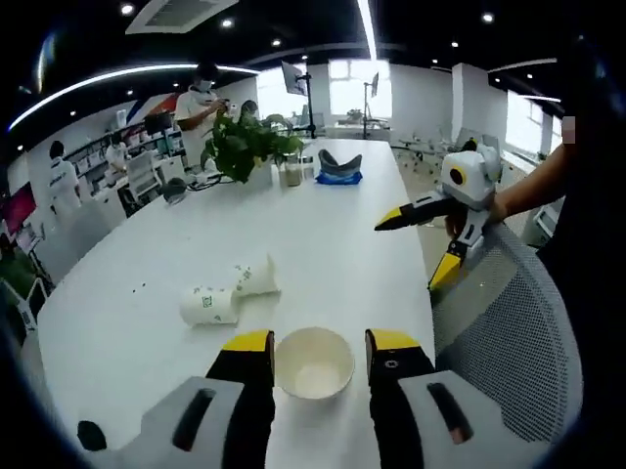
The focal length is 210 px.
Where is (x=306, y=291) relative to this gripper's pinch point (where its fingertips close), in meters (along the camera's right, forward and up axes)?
(-0.016, 0.230, -0.052)

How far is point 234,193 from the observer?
769 millimetres

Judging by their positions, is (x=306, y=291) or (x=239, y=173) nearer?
(x=306, y=291)

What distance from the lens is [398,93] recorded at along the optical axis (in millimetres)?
3996

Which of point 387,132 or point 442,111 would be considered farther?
point 442,111

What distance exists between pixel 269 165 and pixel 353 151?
0.733 meters

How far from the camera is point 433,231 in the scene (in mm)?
1946

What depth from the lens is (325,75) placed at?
14.210ft

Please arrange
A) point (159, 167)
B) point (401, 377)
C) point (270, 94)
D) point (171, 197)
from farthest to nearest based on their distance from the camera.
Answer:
1. point (270, 94)
2. point (159, 167)
3. point (171, 197)
4. point (401, 377)

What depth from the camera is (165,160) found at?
2.279 meters

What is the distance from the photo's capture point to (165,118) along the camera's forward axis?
261.7cm

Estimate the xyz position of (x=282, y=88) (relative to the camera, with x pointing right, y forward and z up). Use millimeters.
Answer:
(-940, 4515, 3878)

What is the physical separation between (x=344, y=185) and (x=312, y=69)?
5.534 metres

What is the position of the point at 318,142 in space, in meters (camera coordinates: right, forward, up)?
(0.009, 1.686, 0.792)

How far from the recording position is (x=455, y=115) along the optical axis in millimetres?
3466

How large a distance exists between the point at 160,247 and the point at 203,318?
380mm

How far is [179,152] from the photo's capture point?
3.139 m

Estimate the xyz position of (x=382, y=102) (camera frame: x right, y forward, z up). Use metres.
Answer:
(1.633, 4.225, 3.261)

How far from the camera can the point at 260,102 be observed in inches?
189.79

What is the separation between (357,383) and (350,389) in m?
0.012

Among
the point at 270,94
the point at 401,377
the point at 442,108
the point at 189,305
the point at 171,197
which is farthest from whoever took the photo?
the point at 270,94

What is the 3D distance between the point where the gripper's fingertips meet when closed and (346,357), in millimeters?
76

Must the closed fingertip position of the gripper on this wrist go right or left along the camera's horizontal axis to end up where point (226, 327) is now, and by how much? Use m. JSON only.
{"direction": "left", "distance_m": 0.145}

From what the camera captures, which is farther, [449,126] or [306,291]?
[449,126]

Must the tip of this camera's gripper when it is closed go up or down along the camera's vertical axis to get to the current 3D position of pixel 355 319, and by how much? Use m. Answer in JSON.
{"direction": "down", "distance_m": 0.085}

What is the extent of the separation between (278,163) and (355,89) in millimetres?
5031

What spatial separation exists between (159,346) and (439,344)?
478 millimetres
